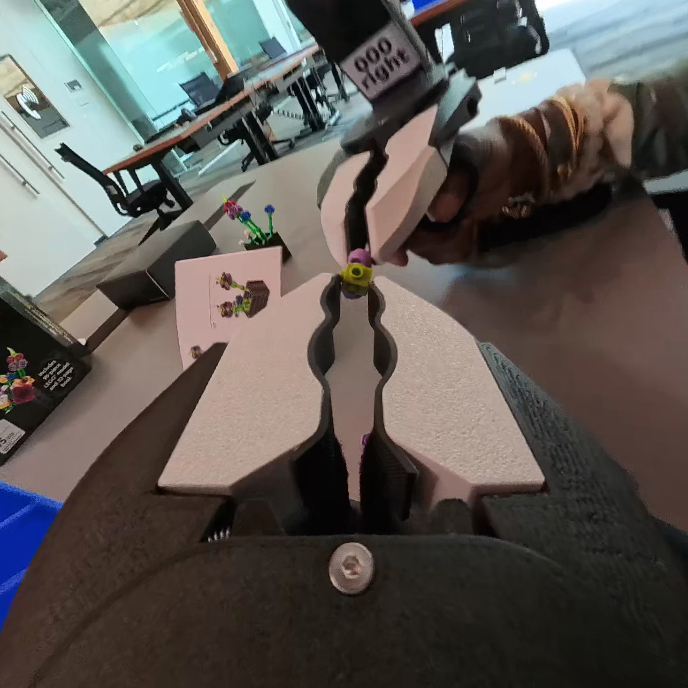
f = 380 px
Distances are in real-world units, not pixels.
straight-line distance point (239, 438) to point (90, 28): 627 cm
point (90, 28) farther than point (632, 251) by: 395 cm
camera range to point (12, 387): 37 cm
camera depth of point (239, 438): 7 cm
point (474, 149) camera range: 21 cm
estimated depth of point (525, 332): 21 cm
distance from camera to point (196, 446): 7 cm
